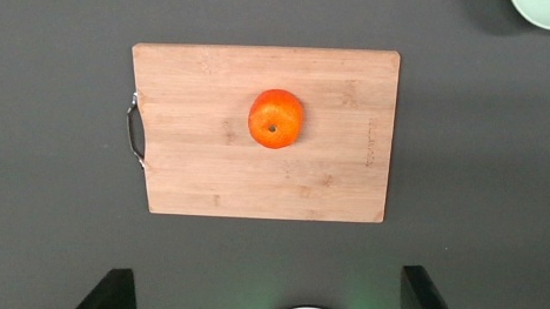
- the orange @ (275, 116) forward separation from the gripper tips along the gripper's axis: 0.369 metres
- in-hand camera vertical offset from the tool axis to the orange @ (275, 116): up: 0.039 metres
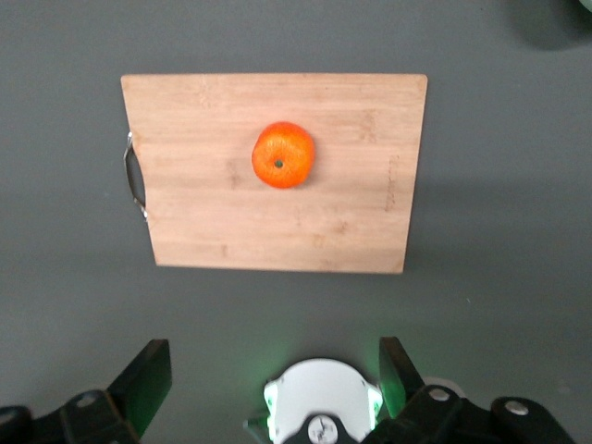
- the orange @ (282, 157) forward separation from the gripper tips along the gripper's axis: 0.205 metres
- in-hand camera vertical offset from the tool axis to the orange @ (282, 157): up: 0.113 metres
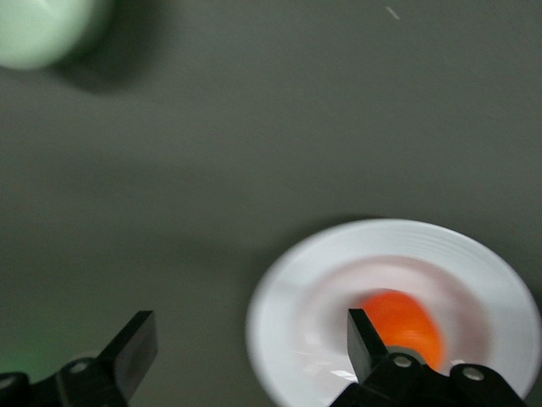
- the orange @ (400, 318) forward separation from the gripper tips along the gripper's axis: 0.082 metres
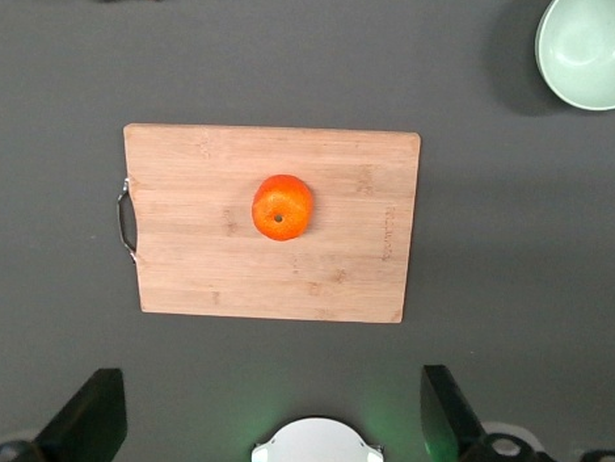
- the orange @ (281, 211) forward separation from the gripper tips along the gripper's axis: 0.373 metres
